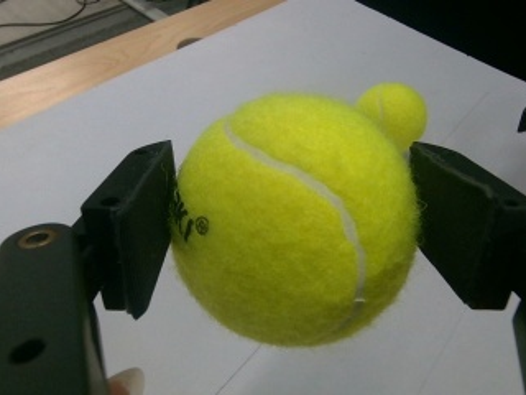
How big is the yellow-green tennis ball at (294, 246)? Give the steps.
Real size ≈ 6.5 cm
Endpoints: (294, 94), (294, 344)
Size in pixels = 344 - 94 = 250 px
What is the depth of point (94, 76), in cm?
41.3
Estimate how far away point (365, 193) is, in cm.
8.3
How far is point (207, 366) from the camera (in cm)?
22.0
